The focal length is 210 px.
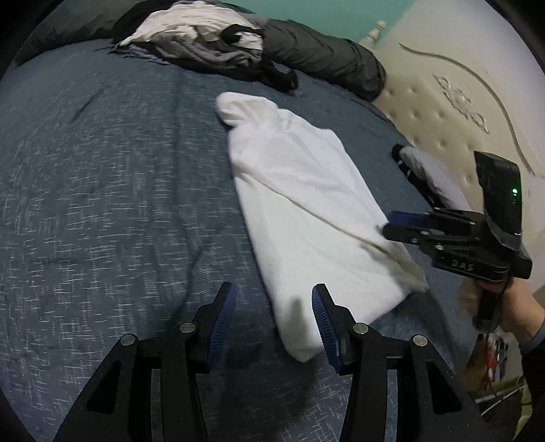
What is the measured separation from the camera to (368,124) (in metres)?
0.639

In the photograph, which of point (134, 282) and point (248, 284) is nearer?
point (134, 282)

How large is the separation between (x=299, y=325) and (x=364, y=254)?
0.116 metres

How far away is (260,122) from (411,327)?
1.117 feet

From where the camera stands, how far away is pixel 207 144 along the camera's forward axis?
0.225 meters

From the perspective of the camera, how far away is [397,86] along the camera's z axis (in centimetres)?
72.7

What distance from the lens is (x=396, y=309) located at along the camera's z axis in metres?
0.227

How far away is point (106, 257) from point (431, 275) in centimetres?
47.1

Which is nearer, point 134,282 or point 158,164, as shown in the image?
point 134,282

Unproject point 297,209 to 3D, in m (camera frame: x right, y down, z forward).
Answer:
(0.025, -0.024, 0.218)

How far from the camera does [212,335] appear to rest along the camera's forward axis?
0.072 meters

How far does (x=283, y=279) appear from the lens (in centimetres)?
16.8

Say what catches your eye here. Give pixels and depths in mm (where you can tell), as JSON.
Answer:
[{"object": "bed cover", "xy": [102, 170], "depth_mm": 144}, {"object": "cream tufted headboard", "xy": [443, 112]}]

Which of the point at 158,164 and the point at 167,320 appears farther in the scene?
the point at 158,164

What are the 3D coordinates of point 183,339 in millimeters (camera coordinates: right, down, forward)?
(-33, 39, 66)

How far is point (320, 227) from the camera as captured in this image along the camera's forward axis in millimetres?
218

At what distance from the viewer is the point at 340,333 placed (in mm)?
74

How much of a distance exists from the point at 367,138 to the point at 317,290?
23.25 inches
